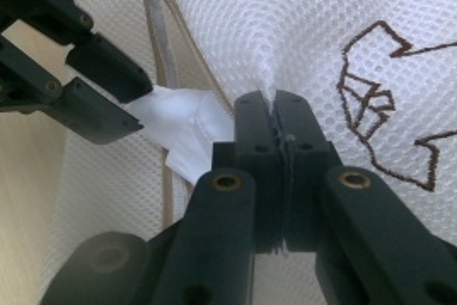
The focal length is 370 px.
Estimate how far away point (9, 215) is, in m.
0.230
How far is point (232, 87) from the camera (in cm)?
14.7
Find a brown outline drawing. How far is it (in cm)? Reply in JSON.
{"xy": [401, 53], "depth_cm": 16.9}
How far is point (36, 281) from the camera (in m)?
0.211
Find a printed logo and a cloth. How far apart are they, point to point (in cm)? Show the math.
Printed logo: pixel (420, 94), depth: about 16.1 cm
Cloth: pixel (416, 21), depth: about 17.6 cm
Gap in the image plane: about 3.6 cm
Depth gap = 17.6 - 16.1 = 1.5 cm
Distance = sqrt(gap in the image plane^2 + depth gap^2) = sqrt(3.6^2 + 1.5^2) = 3.9 cm
